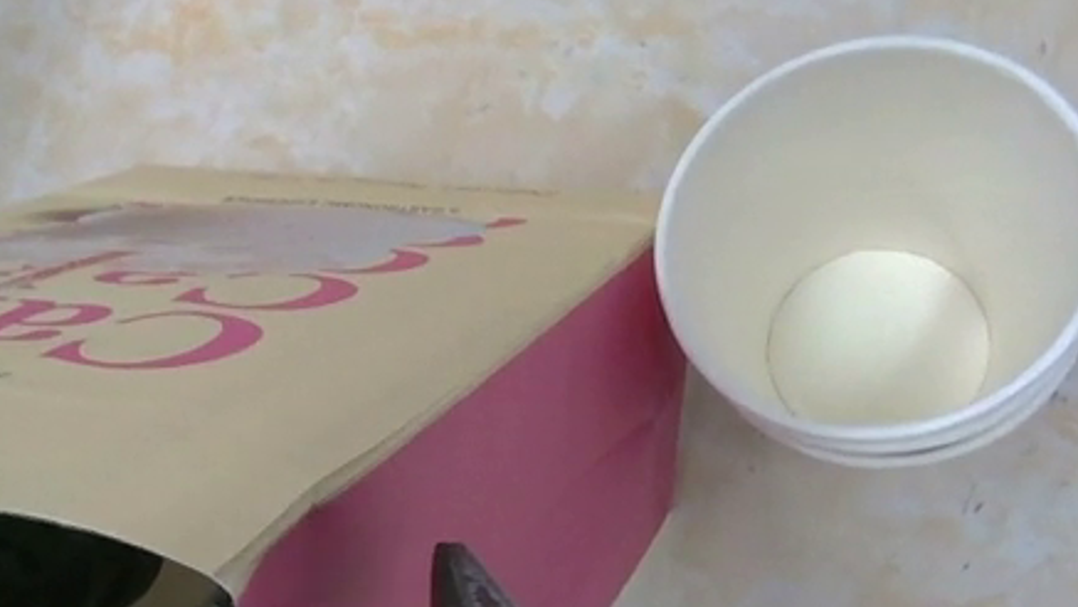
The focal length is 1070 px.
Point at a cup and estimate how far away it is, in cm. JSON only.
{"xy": [884, 220], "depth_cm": 30.2}
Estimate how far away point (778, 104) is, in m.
0.243
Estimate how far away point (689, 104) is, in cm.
39.2
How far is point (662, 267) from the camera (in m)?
0.236
